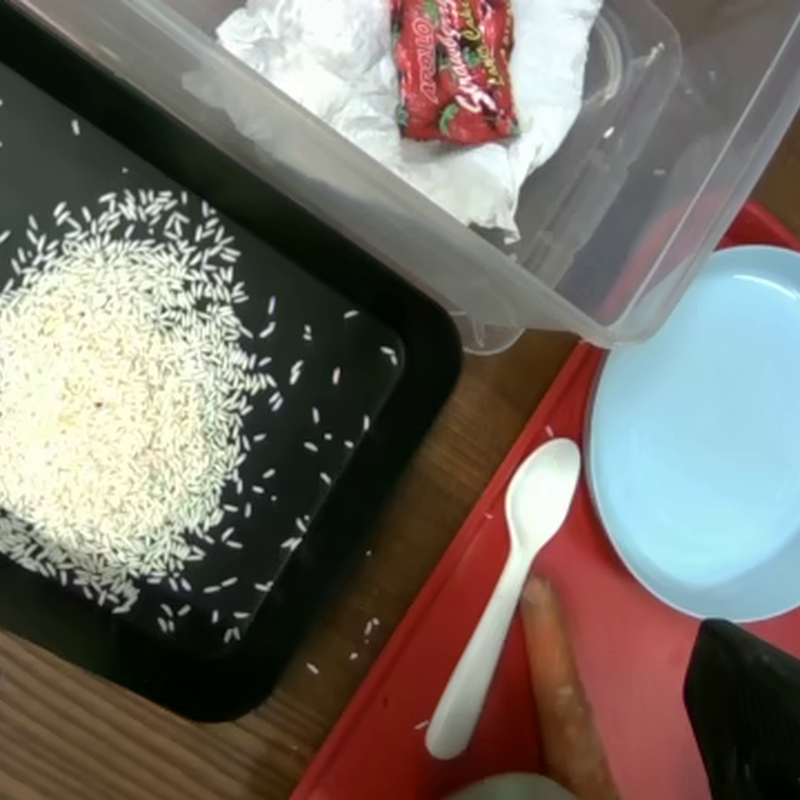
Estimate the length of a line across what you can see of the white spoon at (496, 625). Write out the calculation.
True span ≈ 15.6 cm
Edges: (452, 756), (559, 438)
Span in pixels = sqrt((559 - 452)^2 + (756 - 438)^2) = 336 px
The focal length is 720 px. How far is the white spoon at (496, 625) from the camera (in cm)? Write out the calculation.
Distance from the camera = focal length * true span / span in pixels = 720 * 15.6 / 336 = 33.4 cm
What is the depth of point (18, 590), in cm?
28.1
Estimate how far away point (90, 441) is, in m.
0.287
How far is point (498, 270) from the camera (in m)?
0.224
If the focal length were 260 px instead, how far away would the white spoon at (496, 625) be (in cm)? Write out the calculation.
Distance from the camera = focal length * true span / span in pixels = 260 * 15.6 / 336 = 12.1 cm
